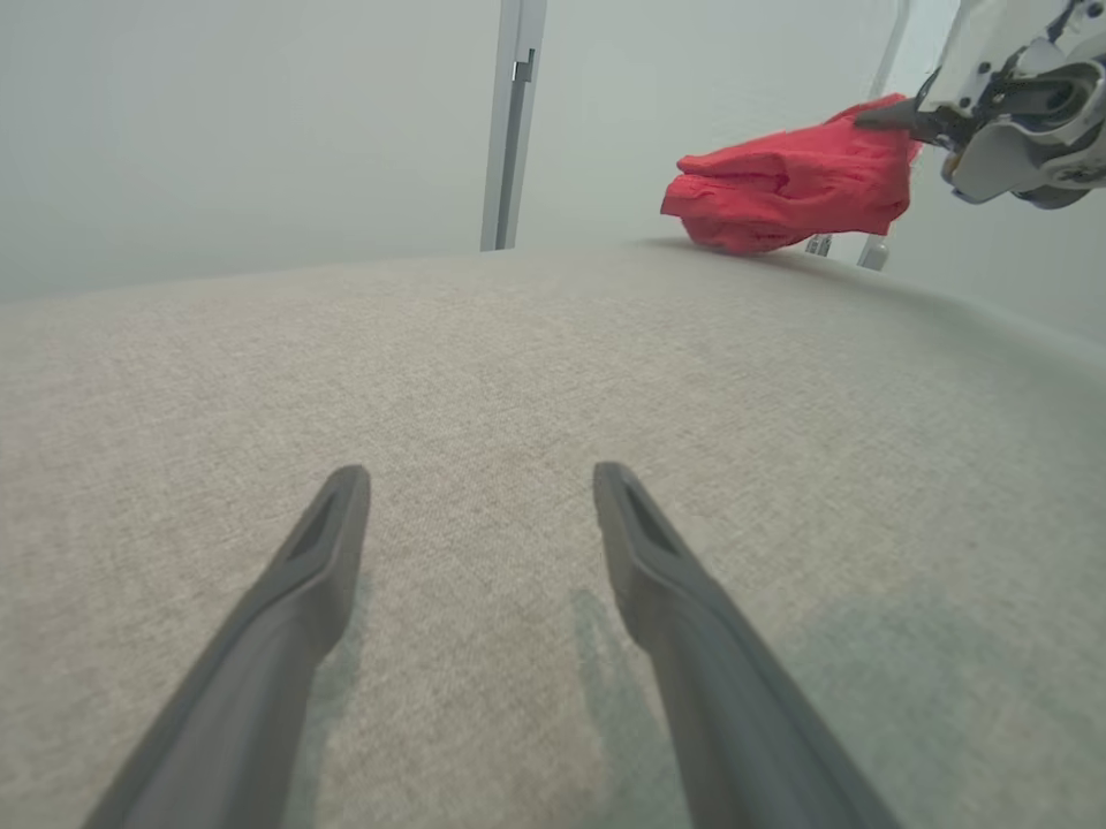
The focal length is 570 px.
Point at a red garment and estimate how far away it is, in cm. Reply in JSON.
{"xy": [805, 182], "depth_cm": 39.6}
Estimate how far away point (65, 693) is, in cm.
8.7
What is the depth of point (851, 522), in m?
0.147
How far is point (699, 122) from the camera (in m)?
0.906
